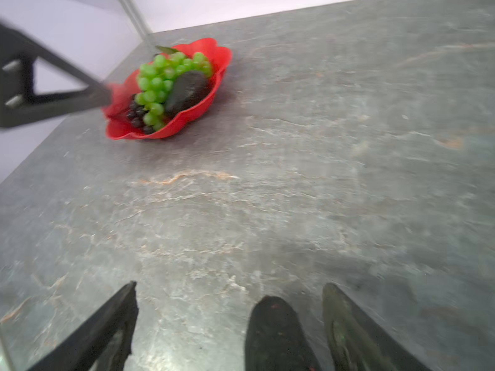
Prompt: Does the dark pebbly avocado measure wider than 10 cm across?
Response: No

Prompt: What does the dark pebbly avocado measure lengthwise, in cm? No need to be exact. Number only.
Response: 8

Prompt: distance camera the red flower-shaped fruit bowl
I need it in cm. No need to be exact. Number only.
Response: 37

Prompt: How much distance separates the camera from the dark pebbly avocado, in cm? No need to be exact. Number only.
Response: 33

